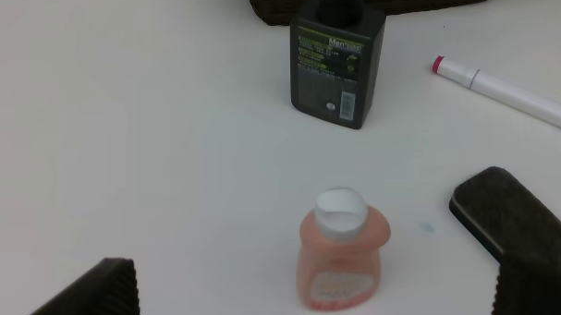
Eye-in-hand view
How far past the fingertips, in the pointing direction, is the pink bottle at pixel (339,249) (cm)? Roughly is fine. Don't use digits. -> Sixteen centimetres.
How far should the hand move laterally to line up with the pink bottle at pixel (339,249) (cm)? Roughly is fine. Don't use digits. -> Two centimetres to the right.
